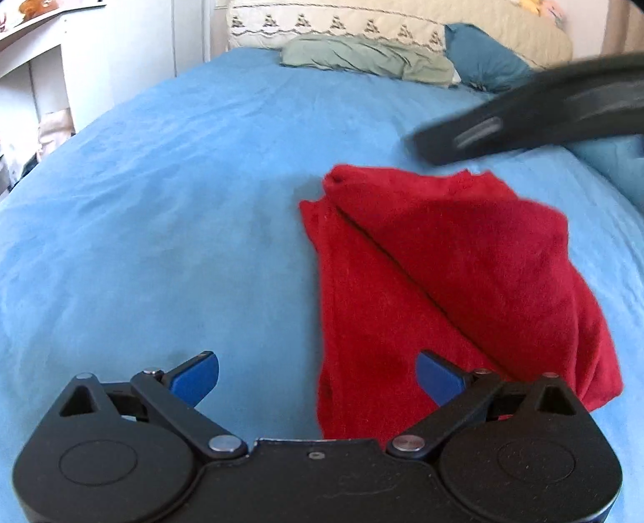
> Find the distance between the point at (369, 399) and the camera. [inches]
Close to 5.5 in.
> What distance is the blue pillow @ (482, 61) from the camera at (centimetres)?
Depth: 102.0 cm.
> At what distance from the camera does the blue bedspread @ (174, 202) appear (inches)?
It's 9.6 in away.
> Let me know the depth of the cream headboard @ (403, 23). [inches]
41.7 in, roughly.
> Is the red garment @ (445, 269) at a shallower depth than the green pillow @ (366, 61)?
yes
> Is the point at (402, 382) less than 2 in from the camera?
no
